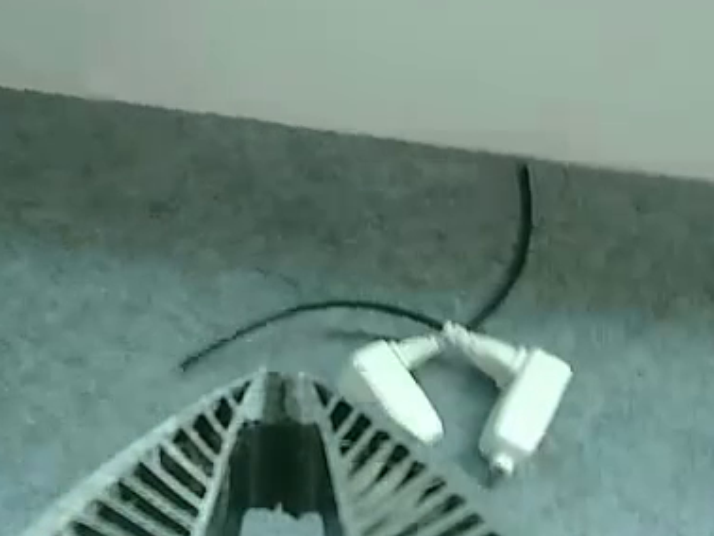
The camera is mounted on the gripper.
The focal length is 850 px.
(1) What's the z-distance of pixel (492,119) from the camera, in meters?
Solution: 0.456
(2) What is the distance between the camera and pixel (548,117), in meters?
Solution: 0.450
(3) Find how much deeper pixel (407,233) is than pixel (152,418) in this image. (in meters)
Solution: 0.077
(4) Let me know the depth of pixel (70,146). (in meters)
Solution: 0.473
